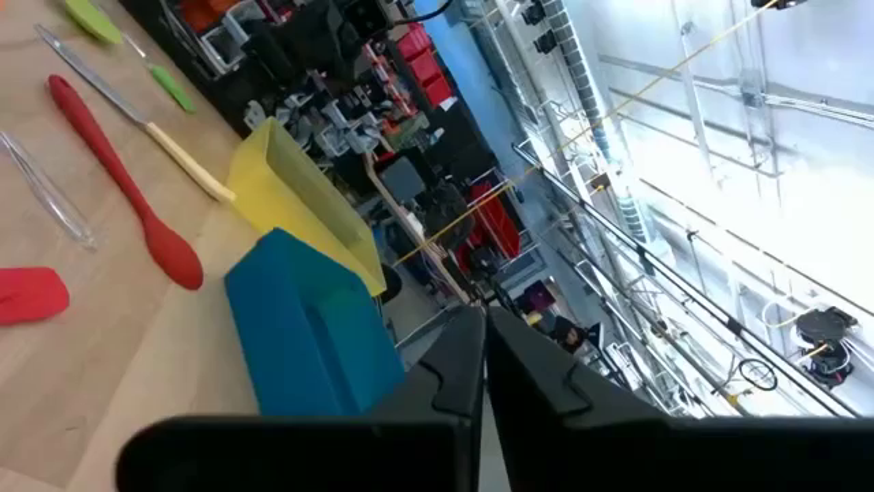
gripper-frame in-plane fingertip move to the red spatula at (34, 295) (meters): 0.235 left; 0.055 down
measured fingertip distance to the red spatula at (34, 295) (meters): 0.270
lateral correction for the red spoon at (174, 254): left
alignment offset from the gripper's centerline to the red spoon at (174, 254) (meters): 0.233 left; 0.079 down
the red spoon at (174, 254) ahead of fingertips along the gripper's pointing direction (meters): 0.245
